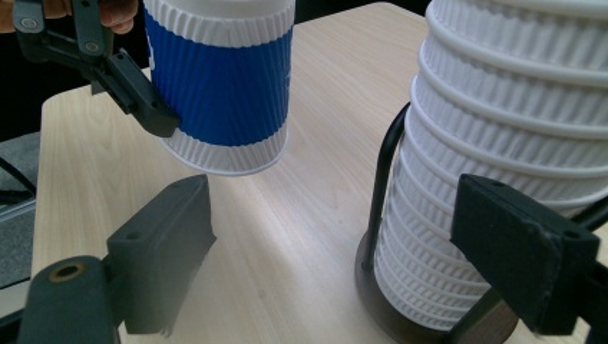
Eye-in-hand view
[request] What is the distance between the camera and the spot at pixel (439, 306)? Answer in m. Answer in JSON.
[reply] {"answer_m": 0.166}
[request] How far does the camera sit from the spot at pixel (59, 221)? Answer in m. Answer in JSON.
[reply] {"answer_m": 0.277}
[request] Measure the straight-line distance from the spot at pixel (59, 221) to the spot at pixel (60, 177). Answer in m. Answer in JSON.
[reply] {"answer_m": 0.063}
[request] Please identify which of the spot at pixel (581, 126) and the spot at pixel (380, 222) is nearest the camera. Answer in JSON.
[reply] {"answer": "spot at pixel (581, 126)"}
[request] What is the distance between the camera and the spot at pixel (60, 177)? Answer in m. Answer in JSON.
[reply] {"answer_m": 0.317}
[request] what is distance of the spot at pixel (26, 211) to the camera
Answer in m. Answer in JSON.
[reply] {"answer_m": 1.113}
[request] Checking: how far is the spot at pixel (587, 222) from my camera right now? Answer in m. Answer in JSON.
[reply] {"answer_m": 0.100}
